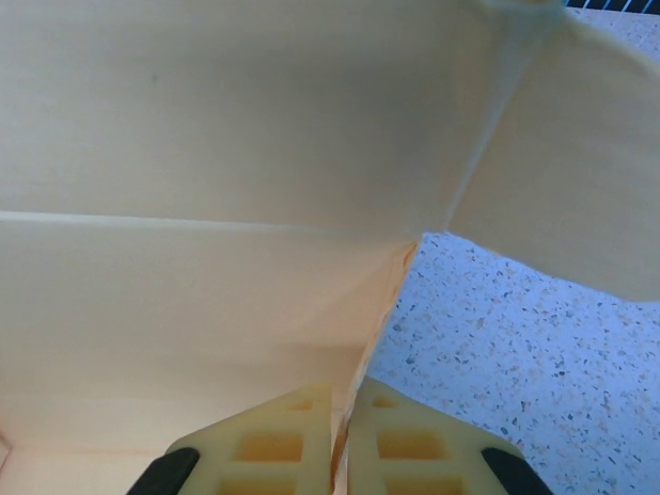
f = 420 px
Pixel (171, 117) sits 2.6 in from the camera.
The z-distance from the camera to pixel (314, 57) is 2.3 in.
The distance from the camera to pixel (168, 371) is 5.2 in.
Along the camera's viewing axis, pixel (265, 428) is 2.8 in out.
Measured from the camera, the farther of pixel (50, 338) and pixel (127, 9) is pixel (50, 338).
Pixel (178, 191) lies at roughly 3.0 in from the camera.
